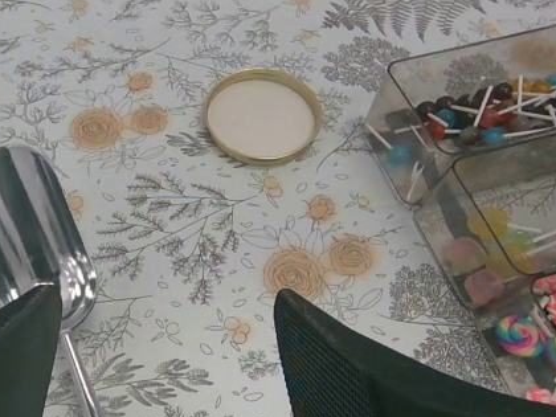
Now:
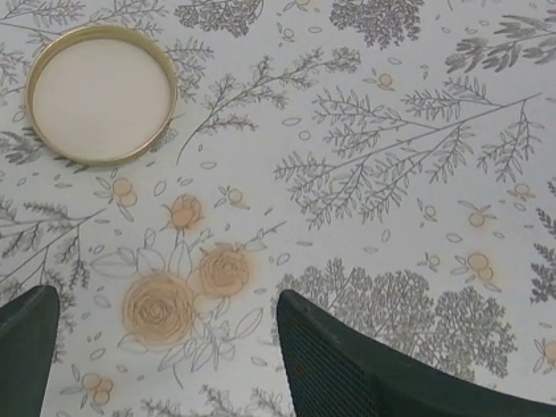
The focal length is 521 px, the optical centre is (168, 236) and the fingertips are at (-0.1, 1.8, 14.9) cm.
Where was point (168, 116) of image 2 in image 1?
[311, 138]
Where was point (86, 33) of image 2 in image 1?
[255, 74]
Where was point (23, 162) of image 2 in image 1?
[194, 154]
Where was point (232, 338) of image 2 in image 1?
[355, 308]
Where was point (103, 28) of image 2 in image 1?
[268, 71]
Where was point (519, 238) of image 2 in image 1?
out of view
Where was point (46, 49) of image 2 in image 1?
[222, 81]
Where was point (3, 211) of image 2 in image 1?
[174, 186]
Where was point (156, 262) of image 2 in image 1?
[294, 241]
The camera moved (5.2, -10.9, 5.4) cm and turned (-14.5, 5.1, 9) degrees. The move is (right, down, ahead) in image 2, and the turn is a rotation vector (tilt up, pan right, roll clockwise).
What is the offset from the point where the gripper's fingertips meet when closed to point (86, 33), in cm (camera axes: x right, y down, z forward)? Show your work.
Match in image 1: (255, 74)
Lens distortion: small
Corrected for the turn = (255, 74) rotated by (14.5, -5.1, -9) degrees = (175, -94)
Disparity in y = -94 - 33 = -127 px
Pixels from centre = -94 - 236 = -330 px
Depth = (focal length · move down - pixels from centre · move ahead) / disparity = (521 · (-10.9) - (-330) · 5.4) / (-127) = (-5678.9 - (-1782)) / (-127) = -3896.9 / (-127) = 30.7 cm
Right of the camera = (x - centre x) · depth / focal length = (86 - 168) · 30.7 / 521 = -4.8 cm
Down from the camera = (y - centre y) · depth / focal length = (33 - 236) · 30.7 / 521 = -12.0 cm
From the fingertips = (right, down, depth) - fingertips = (-4.8, -12.0, 30.7) - (-0.1, 1.8, 14.9) = (-4.7, -13.8, 15.8) cm
Between the fingers? no
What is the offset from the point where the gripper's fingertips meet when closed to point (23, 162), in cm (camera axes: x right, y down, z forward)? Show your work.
Match in image 1: (194, 154)
Lens distortion: small
Corrected for the turn = (194, 154) rotated by (14.5, -5.1, -9) degrees = (123, 11)
Disparity in y = 11 - 162 = -151 px
Pixels from centre = 11 - 236 = -225 px
Depth = (focal length · move down - pixels from centre · move ahead) / disparity = (521 · (-10.9) - (-225) · 5.4) / (-151) = (-5678.9 - (-1215)) / (-151) = -4463.9 / (-151) = 29.6 cm
Right of the camera = (x - centre x) · depth / focal length = (23 - 168) · 29.6 / 521 = -8.2 cm
Down from the camera = (y - centre y) · depth / focal length = (162 - 236) · 29.6 / 521 = -4.2 cm
From the fingertips = (right, down, depth) - fingertips = (-8.2, -4.2, 29.6) - (-0.1, 1.8, 14.9) = (-8.1, -6.0, 14.7) cm
Between the fingers? no
